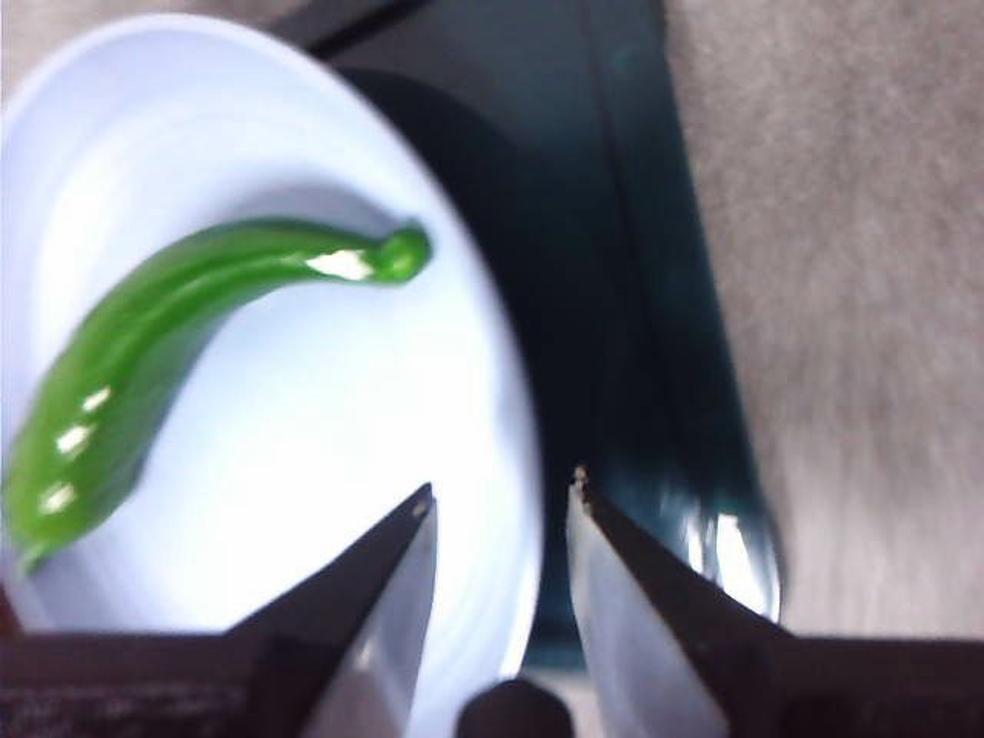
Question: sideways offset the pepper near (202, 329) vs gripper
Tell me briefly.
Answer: Probably 77 mm left.

